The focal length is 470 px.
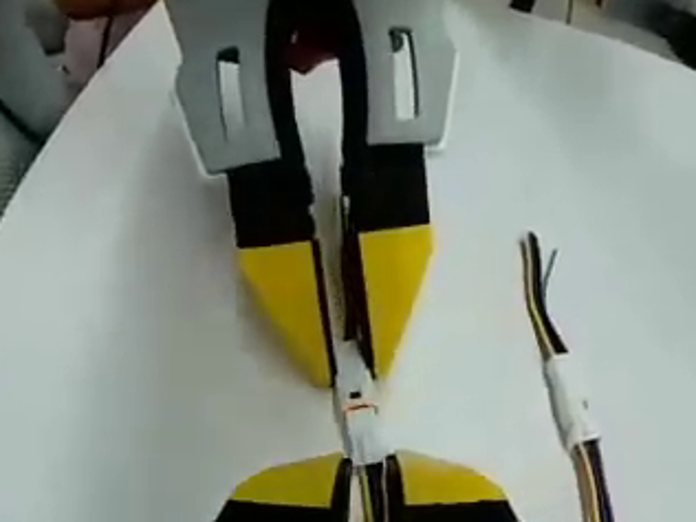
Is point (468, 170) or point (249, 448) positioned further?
point (468, 170)

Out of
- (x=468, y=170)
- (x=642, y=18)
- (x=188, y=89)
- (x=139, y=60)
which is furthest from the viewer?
(x=642, y=18)

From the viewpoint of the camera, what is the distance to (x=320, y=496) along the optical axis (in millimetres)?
88

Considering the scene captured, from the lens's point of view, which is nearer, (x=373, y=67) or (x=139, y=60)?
(x=373, y=67)

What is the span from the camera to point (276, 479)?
0.313 feet

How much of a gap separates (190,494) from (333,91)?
22.9 cm

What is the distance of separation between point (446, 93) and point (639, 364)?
137 millimetres

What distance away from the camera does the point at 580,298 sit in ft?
0.602

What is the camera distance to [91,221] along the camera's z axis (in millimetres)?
177

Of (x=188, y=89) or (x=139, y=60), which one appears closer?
(x=188, y=89)

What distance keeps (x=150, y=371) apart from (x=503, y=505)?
0.113m

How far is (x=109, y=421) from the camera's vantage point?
0.413 feet

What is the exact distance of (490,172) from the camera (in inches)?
9.16

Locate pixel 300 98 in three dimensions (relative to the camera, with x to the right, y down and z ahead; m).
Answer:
(-0.028, -0.094, 0.258)

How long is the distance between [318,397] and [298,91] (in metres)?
0.187

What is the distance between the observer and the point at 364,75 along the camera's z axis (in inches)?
4.86

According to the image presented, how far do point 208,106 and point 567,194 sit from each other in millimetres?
193

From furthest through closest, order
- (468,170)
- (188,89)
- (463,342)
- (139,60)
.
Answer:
(139,60) > (468,170) > (463,342) > (188,89)

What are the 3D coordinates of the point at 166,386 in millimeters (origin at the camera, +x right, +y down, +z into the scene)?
(-58, 40, 137)

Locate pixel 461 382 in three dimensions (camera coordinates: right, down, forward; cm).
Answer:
(3.9, 4.1, 15.2)

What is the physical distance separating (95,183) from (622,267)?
254mm

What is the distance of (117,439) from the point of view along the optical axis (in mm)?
123

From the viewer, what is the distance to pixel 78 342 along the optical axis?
0.462ft
